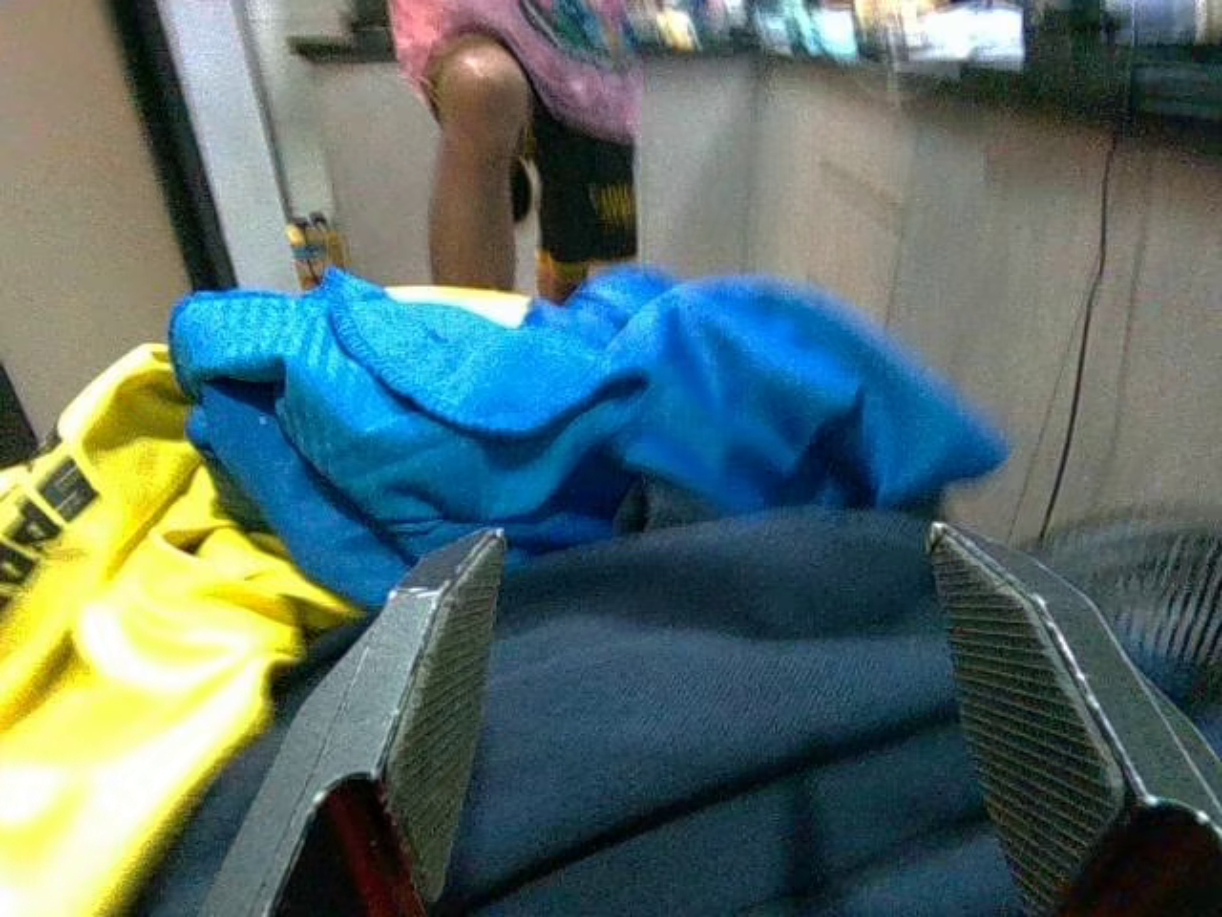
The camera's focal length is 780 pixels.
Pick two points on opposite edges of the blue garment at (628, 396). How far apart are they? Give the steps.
True size ~ 25.2 cm
Endpoints: (213, 462), (901, 353)
Apparent size = sqrt((901 - 213)**2 + (462 - 353)**2) = 697 px
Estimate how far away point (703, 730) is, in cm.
15.6
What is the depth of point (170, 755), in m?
0.179
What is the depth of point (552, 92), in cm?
109.3
